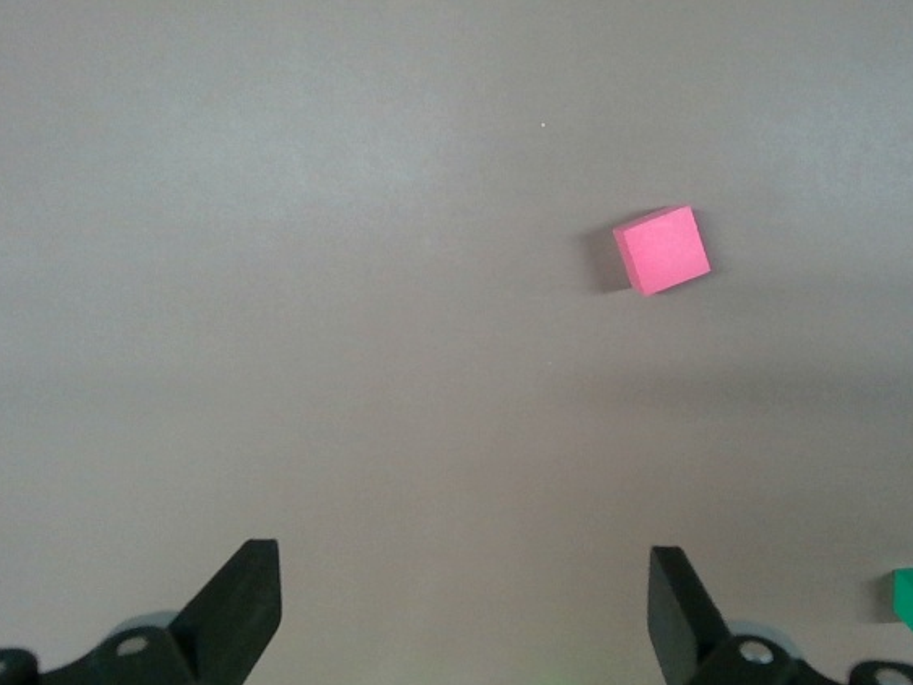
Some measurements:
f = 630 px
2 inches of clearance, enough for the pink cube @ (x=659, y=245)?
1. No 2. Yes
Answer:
1.
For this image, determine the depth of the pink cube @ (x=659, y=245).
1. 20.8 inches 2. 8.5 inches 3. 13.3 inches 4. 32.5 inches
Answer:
1.
